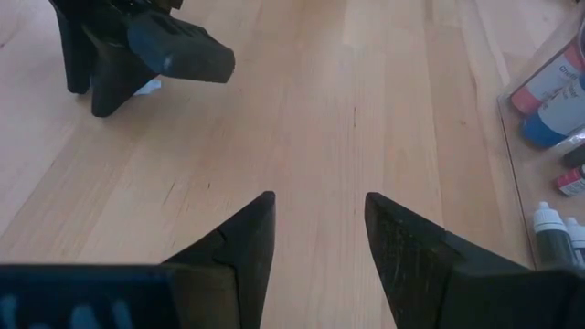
From the camera's perspective, should a hand pushing the bottle @ (553, 238) sideways away from the gripper start on its right or left side?
(A) right
(B) left
B
For a person standing where the camera is and facing the same way, which hand, right or left, is nearer to the white cap @ (547, 218)?
(A) right
(B) left
A
Which way should the gripper drift, left or right, to bump into the white cap @ (547, 218)?
(A) left
(B) right
B
